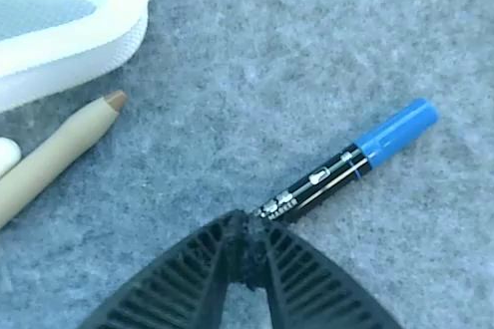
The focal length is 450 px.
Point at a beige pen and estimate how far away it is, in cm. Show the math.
Location: (83, 129)
Endpoints: (18, 164), (42, 190)
Apparent size = sqrt((42 - 18)^2 + (190 - 164)^2) = 35 px
Actual size: about 1.0 cm
Distance = focal length * actual size / apparent size = 450 * 1.0 / 35 = 12.9 cm
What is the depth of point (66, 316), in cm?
13.1
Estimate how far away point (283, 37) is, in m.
0.139
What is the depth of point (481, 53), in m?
0.134
